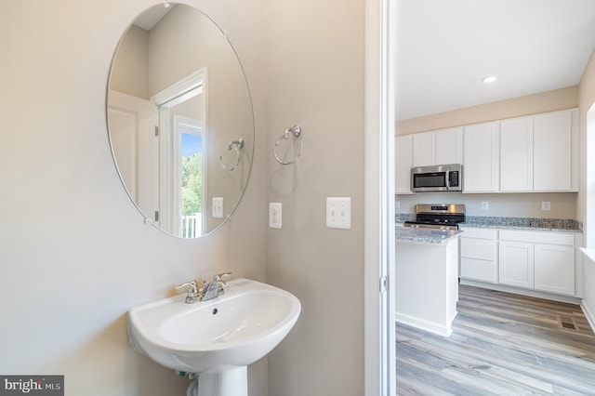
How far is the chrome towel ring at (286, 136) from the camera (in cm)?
118.8
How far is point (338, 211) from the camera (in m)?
1.04
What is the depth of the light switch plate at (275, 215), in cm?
128.9
